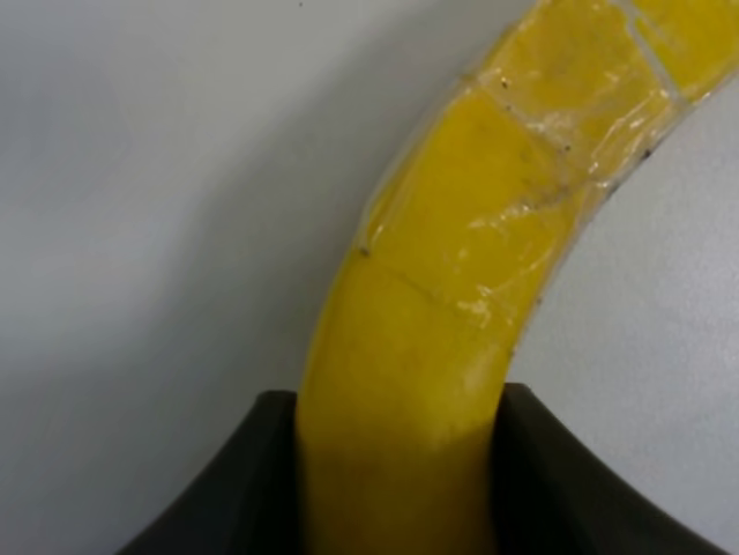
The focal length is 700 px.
1. Find the distance between the spot at pixel (370,185) and the camera. I need it in m.
0.135 metres, roughly.
2. Find the real distance, not the image one, between the spot at pixel (529,253) and the spot at pixel (171,446). I need it in m.
Just about 0.078 metres.
3. The spot at pixel (238,461): less than 0.06 metres from camera? Yes or no?
No.
4. The spot at pixel (210,88) or the spot at pixel (439,346), which one's closer?
The spot at pixel (439,346).
5. distance from camera to the spot at pixel (558,510)? I need it in m.
Somewhere near 0.084 metres.
6. Give me the depth of the spot at pixel (529,253). I need it in m.
About 0.099 metres.
7. Depth reading at the spot at pixel (171,446)? I need it in m.
Approximately 0.134 metres.
